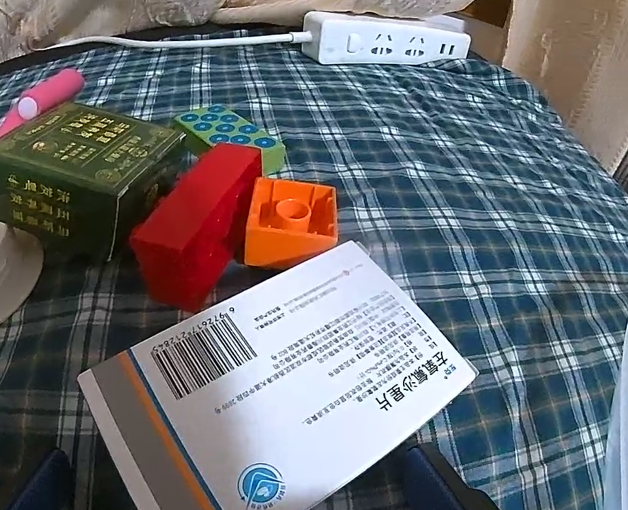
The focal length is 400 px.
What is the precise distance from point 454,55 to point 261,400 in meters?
0.42

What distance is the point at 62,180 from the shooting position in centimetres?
11.6

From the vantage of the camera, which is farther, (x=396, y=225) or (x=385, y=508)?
(x=396, y=225)

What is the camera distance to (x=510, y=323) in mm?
156

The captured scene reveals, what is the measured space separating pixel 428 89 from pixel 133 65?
0.821ft

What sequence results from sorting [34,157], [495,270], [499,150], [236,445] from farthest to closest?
[499,150]
[495,270]
[34,157]
[236,445]

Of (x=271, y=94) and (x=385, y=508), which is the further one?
(x=271, y=94)

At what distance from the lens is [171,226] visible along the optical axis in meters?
0.12

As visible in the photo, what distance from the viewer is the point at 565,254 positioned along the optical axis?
0.646ft

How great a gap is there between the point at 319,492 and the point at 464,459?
5.8 cm

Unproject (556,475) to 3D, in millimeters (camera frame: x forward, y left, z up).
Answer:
(112, -94, -73)

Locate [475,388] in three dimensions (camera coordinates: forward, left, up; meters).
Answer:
(0.132, -0.060, -0.045)

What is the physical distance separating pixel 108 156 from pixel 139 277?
0.05 meters

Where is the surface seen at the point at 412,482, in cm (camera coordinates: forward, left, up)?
(9.8, -3.0, -6.2)

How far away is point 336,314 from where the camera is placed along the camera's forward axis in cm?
11.9

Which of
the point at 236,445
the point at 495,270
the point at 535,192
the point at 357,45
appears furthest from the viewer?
the point at 357,45

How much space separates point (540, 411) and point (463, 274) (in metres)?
0.07

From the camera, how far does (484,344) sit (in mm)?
147

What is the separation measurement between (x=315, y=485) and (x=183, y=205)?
0.314 ft

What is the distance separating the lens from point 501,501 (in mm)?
105

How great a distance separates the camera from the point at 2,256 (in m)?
0.12

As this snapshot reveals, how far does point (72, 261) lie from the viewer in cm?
14.3

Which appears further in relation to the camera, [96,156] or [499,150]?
[499,150]
